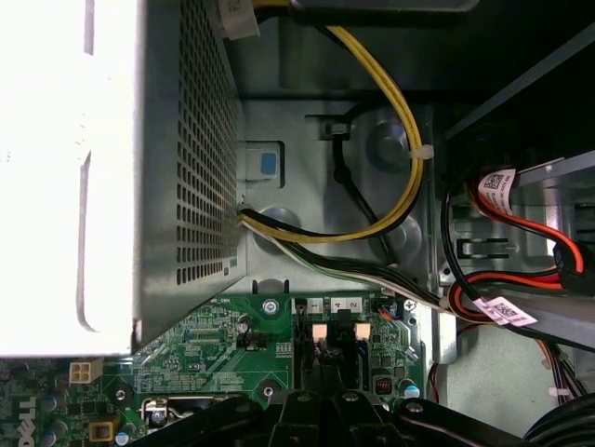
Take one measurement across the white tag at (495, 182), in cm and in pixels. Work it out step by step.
Actual size ≈ 1.4 cm
Edge pixels: (494, 205), (497, 170)
Size in pixels = √((497 − 494)² + (205 − 170)²) = 35 px
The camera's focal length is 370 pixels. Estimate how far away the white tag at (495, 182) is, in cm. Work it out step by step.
Depth = focal length × actual size ÷ size in pixels = 370 × 1.4 ÷ 35 = 14.8 cm
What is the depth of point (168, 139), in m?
0.066
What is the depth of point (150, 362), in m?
0.188
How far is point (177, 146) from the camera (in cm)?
7.2
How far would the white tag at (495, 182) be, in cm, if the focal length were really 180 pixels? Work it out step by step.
Depth = focal length × actual size ÷ size in pixels = 180 × 1.4 ÷ 35 = 7.2 cm
